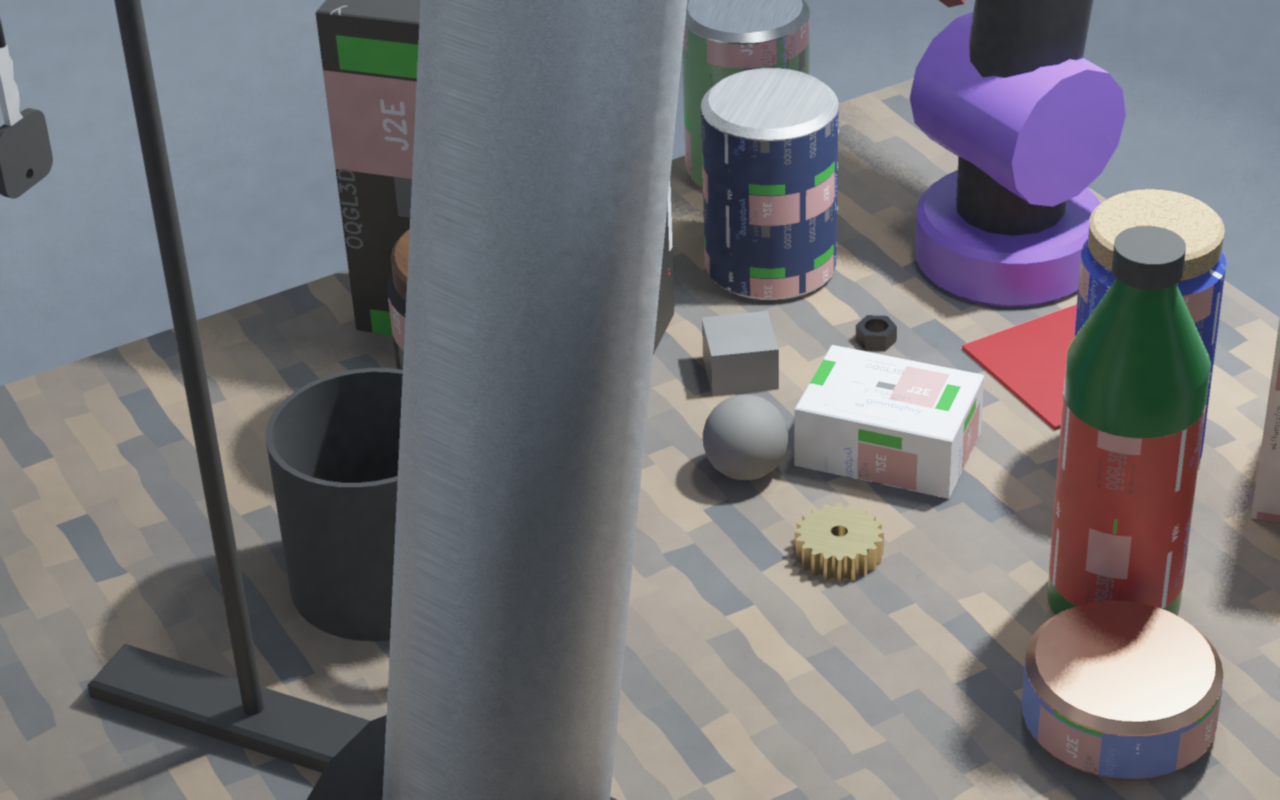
the can located at (1122,690) depth (from camera) ... 1.05m.
lens-to-ball located at (745,437) distance ... 1.20m.
depth order the nut located at (876,333) vs the bottle located at (1130,435) - farther ... The nut.
proximity winner pixel (192,229) vs pixel (385,653) ... Pixel (385,653).
camera-to-pixel (1073,646) distance ... 1.07m.
